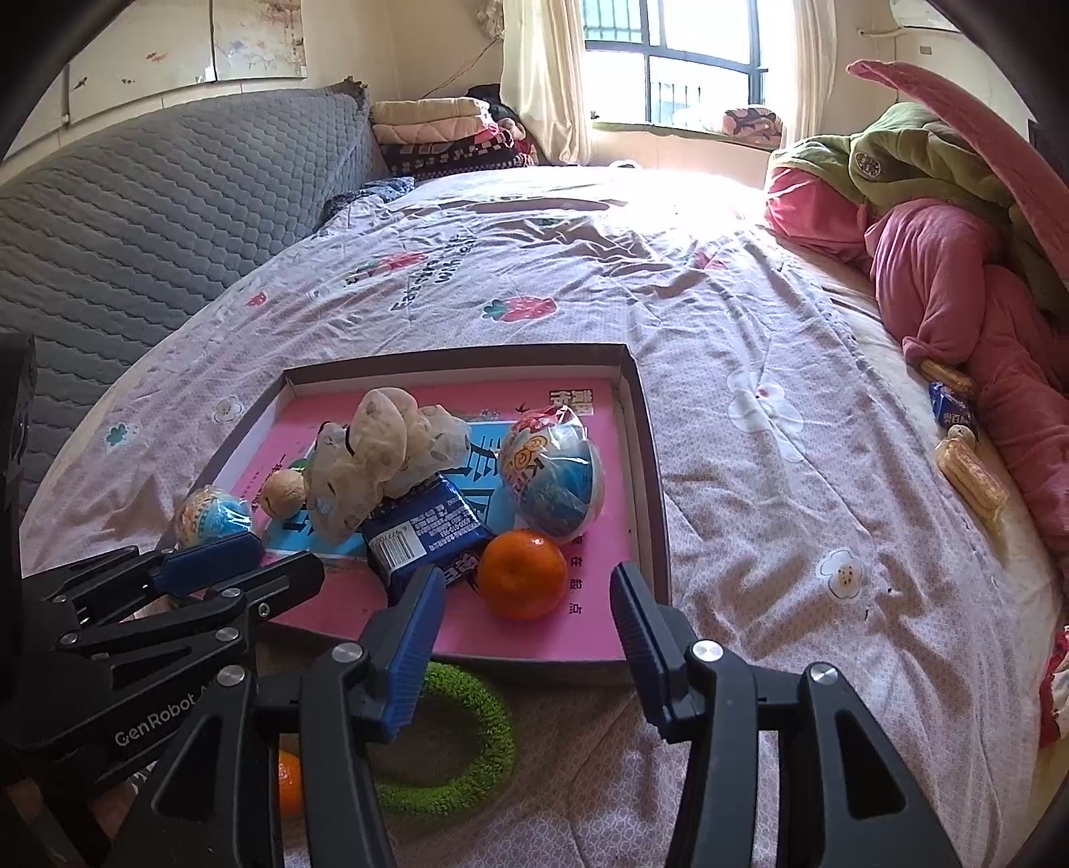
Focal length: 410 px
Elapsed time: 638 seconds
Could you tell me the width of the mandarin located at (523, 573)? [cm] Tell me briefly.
Something like 3.9 centimeters.
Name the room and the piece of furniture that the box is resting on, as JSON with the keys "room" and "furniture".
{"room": "bedroom", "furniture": "bed"}
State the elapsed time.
638 seconds
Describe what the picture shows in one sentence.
Black grippers with blue-tipped jaws reach toward a shallow pink-bottomed box holding an orange fruit, a scrunchie and wrapped items on a bed in a sunlit bedroom.
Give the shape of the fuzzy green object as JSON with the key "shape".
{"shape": "ring"}
